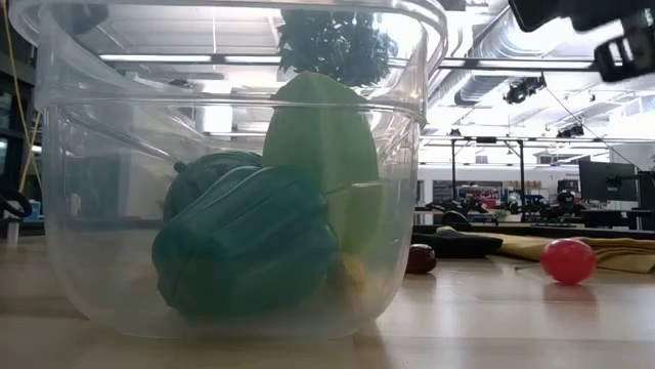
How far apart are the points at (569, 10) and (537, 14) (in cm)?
11.2
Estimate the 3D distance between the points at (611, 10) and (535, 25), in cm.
6.8
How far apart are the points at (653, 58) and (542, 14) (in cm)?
9.3
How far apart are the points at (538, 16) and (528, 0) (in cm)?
1.8
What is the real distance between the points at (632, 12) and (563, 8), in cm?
7.3
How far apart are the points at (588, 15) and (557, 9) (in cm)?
4.6
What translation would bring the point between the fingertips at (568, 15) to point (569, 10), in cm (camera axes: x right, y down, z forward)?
-0.2, -0.2, -0.3
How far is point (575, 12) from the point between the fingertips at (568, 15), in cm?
0.4
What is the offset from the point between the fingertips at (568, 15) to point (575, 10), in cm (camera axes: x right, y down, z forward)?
0.1, -0.1, -0.5
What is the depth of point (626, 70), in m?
0.286
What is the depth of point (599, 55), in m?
0.286
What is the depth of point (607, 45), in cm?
28.8
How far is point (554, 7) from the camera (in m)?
0.300
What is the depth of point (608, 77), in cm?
29.2
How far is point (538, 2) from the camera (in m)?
0.303
